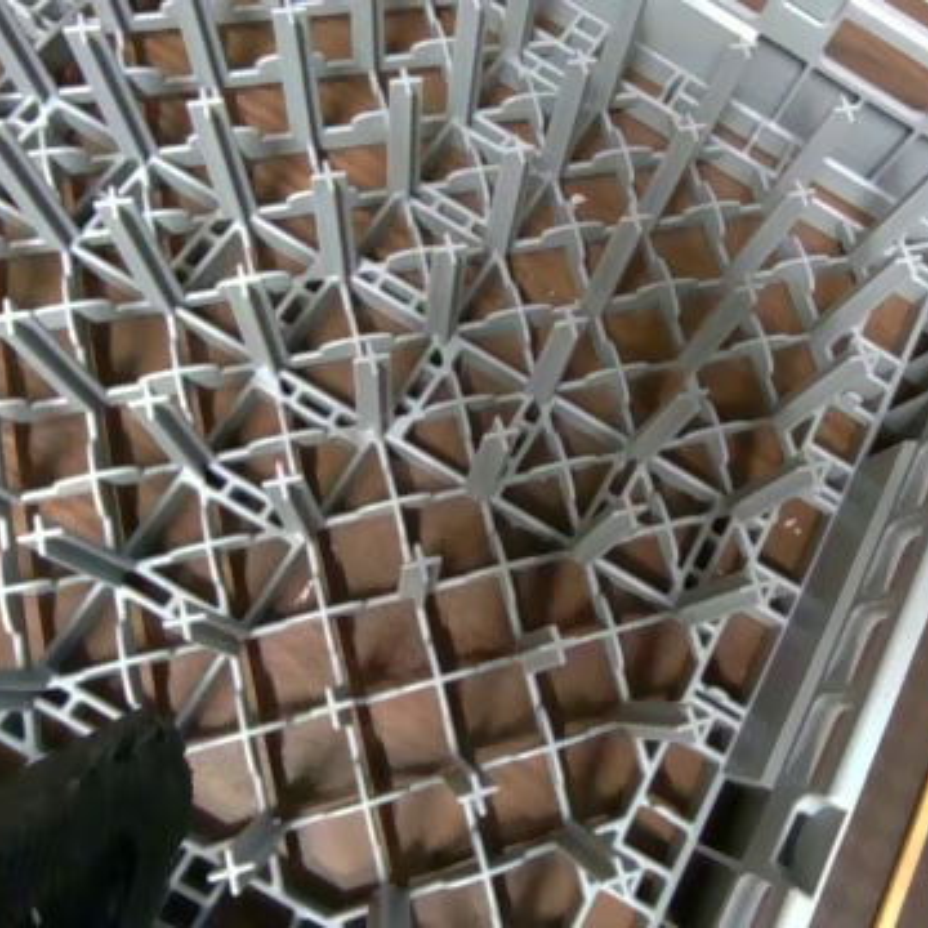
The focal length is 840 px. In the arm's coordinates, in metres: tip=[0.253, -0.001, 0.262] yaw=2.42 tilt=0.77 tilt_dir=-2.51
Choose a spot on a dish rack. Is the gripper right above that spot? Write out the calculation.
Dish rack: at (375, 364)
Where the gripper would land: (422, 728)
Error right in the image ≈ -0.028 m
Error up in the image ≈ 0.124 m
Image right, in the arm's axes = (cos(yaw), sin(yaw)) = (cos(2.42), sin(2.42)) = (-0.751, 0.661)
Image up, in the arm's axes = (-sin(yaw), cos(yaw)) = (-0.661, -0.751)
Move = error right · image right + error up · image up = -0.028 · (-0.751, 0.661) + 0.124 · (-0.661, -0.751) = (-0.061, -0.112) m
New position = tip + move = (0.253, -0.001) + (-0.061, -0.112) = (0.192, -0.113) m
Distance to move = √((-0.061)² + (-0.112)²) = 0.128 m
Lined up (within 0.02 m)? 0.128 ≥ 0.02, so no
